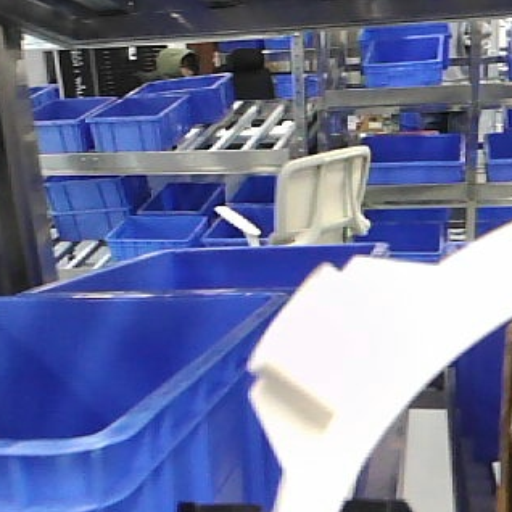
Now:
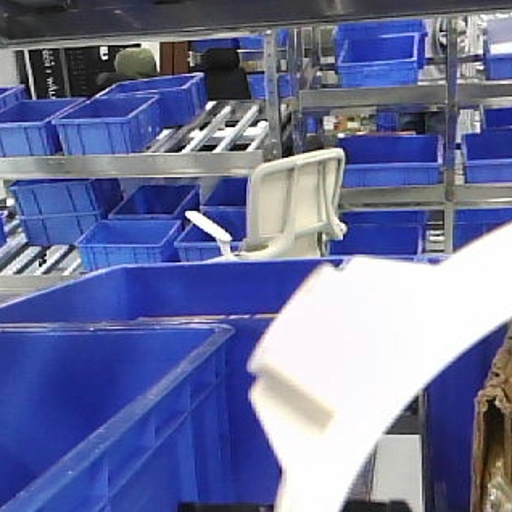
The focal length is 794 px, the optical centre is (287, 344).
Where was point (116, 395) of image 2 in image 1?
[181, 353]
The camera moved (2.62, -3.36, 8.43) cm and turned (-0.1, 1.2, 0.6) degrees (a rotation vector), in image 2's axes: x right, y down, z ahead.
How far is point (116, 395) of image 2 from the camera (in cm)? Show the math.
In image 1: (181, 353)
Lens distortion: small
With the camera's turn undone = (181, 353) rotated by (0.1, -1.2, -0.6) degrees = (164, 353)
Disparity in x = 164 - 116 = 48 px
Pixels from centre = 164 - 287 = -123 px
Depth = (focal length * move right - pixels from centre * move ahead) / disparity = (794 * 2.62 - (-123) * 8.43) / 48 = (2080.28 - (-1036.89)) / 48 = 3117.17 / 48 = 64.9 cm
